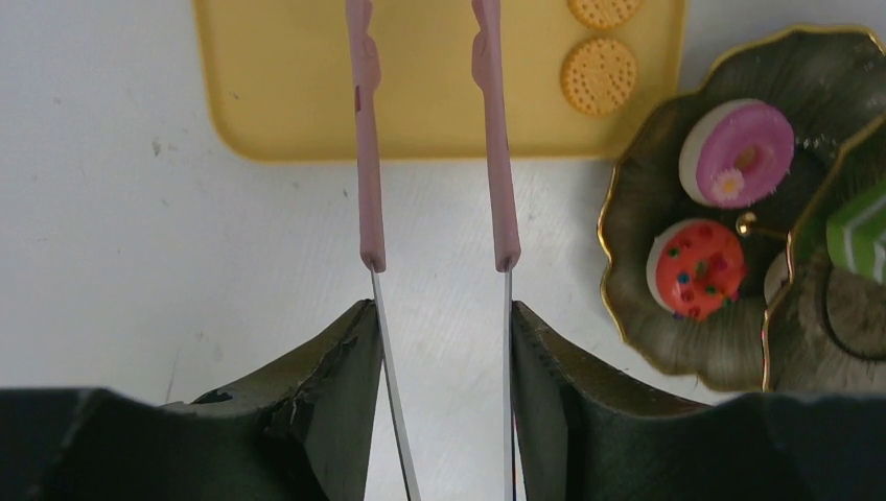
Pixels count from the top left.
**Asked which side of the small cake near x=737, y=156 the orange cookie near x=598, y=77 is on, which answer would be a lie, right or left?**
right

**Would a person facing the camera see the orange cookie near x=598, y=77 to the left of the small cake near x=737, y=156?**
no

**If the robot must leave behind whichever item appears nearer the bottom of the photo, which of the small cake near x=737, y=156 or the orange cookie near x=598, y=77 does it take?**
the orange cookie

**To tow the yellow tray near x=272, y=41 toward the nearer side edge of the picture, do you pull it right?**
no

